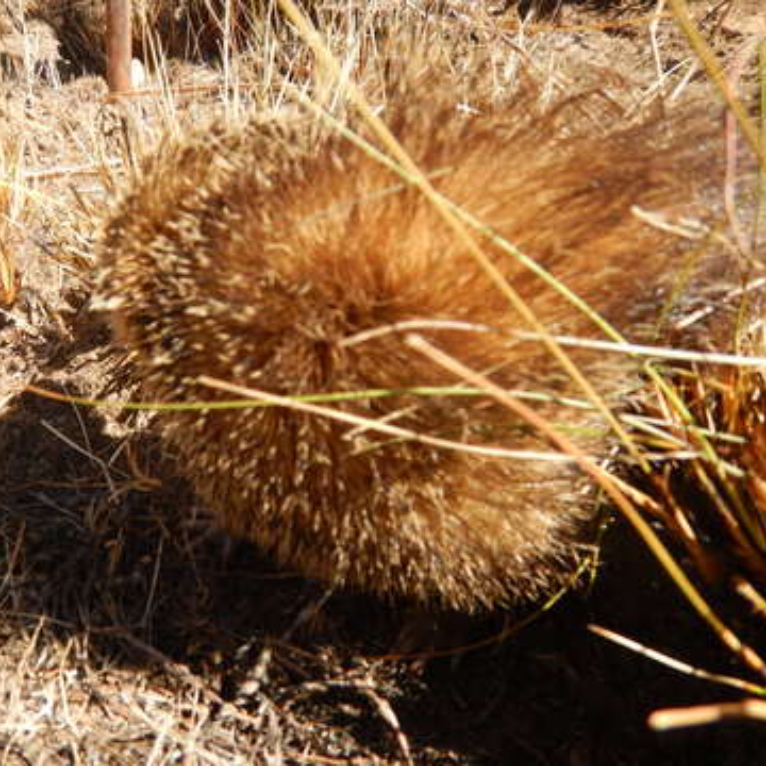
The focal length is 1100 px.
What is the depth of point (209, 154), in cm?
33.9
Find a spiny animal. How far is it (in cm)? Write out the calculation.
Location: (375, 262)
Endpoints: (120, 386), (720, 258)
Size in pixels = √((720 − 120)² + (386 − 258)²) = 614 px
True size ≈ 17.0 cm
Depth = focal length × true size ÷ size in pixels = 1100 × 17.0 ÷ 614 = 30.5 cm
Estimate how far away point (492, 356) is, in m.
0.292
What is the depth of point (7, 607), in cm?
40.2
